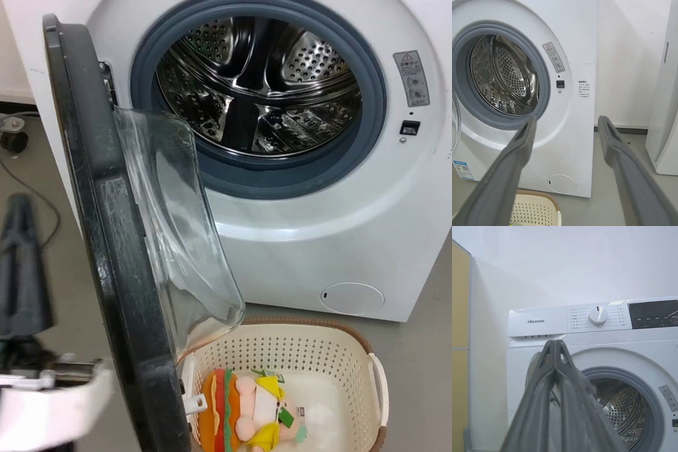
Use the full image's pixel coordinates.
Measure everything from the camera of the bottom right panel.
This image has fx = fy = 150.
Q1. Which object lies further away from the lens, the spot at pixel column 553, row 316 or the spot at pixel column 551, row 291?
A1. the spot at pixel column 551, row 291

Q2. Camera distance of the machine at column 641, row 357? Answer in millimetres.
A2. 459 mm

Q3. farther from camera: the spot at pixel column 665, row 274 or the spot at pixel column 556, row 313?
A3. the spot at pixel column 665, row 274

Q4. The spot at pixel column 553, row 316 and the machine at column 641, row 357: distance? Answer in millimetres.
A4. 293 mm

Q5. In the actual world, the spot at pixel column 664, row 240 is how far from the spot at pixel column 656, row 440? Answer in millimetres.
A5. 1116 mm

